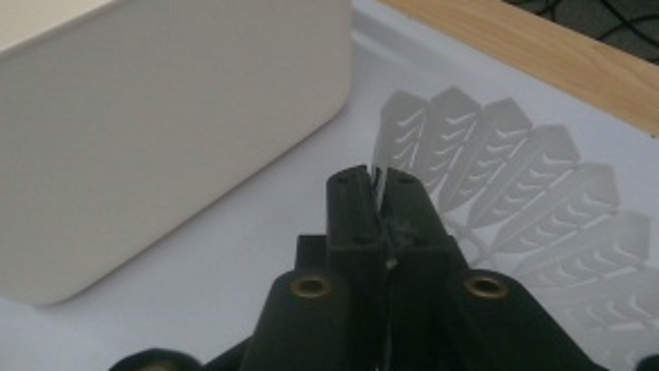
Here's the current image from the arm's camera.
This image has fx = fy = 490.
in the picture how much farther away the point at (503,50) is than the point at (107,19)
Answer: By about 9 inches.
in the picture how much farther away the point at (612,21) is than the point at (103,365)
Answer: By about 46 inches.
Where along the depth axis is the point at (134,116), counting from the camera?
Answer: 8 inches or so.
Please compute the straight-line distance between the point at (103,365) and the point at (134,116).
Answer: 5 inches
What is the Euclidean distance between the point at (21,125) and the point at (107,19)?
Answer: Estimated: 2 inches.
